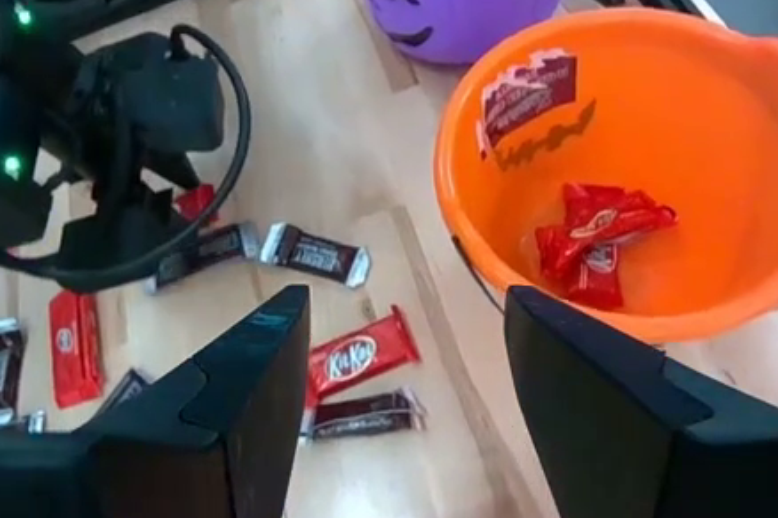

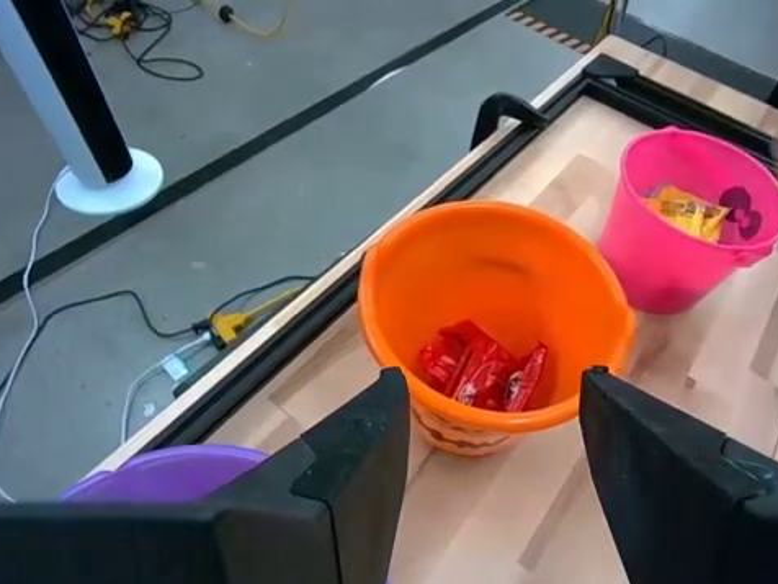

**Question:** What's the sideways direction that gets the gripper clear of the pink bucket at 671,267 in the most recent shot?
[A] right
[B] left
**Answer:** B

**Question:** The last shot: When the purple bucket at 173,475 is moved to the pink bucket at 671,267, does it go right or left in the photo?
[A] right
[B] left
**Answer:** A

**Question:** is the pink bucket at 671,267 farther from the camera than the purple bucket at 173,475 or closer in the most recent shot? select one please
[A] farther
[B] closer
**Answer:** A

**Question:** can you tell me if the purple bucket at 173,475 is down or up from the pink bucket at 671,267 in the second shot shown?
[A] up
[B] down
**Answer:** B

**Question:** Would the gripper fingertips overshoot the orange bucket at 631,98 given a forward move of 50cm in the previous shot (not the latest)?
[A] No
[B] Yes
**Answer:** B

